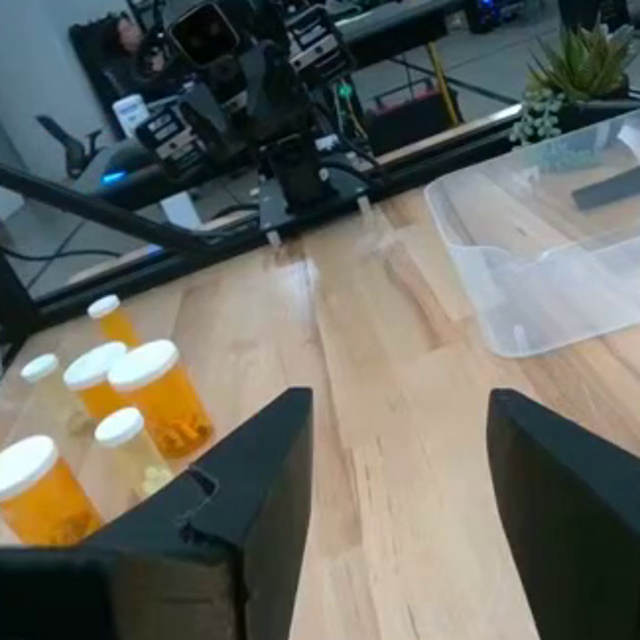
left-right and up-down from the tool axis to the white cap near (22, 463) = 19 centimetres left and 15 centimetres down
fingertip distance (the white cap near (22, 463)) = 30 centimetres
